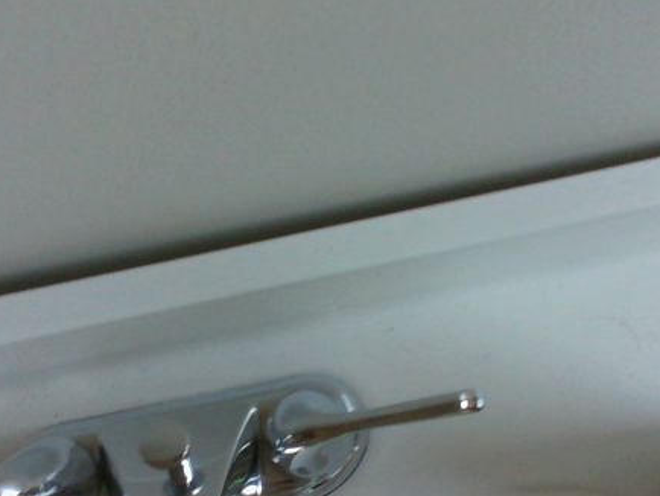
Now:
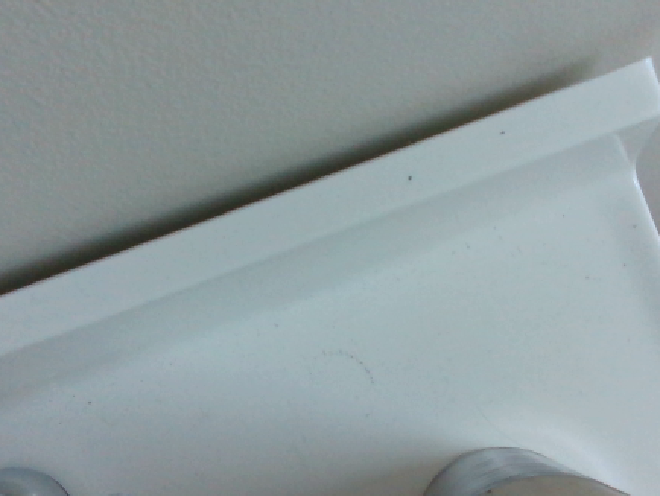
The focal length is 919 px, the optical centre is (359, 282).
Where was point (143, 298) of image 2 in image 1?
[494, 236]
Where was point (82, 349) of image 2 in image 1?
[411, 277]
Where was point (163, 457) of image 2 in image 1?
[448, 385]
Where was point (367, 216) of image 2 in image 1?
out of view
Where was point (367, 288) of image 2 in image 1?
[643, 266]
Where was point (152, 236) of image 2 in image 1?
[486, 190]
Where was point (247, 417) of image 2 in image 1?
[524, 362]
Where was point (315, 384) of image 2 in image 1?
[588, 342]
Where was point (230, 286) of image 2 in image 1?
[549, 241]
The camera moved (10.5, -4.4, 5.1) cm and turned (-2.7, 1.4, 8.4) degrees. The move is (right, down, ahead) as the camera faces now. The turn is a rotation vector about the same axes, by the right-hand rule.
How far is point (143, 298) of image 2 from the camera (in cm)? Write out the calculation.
Same point in image 1: (494, 236)
Lens distortion: small
Corrected for the turn = (494, 236) rotated by (2.7, -1.4, -8.4) degrees = (460, 175)
Parallax in x = 460 - 143 = 317 px
Pixels from centre = 460 - 359 = 101 px
Depth = (focal length · move right - pixels from centre · move ahead) / parallax = (919 · 10.5 - 101 · 5.1) / 317 = (9649.5 - 515.1) / 317 = 9134.4 / 317 = 28.8 cm
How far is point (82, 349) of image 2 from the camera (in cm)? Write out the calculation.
Same point in image 1: (411, 277)
Lens distortion: small
Corrected for the turn = (411, 277) rotated by (2.7, -1.4, -8.4) degrees = (384, 228)
Parallax in x = 384 - 82 = 302 px
Pixels from centre = 384 - 359 = 25 px
Depth = (focal length · move right - pixels from centre · move ahead) / parallax = (919 · 10.5 - 25 · 5.1) / 302 = (9649.5 - 127.5) / 302 = 9522 / 302 = 31.5 cm
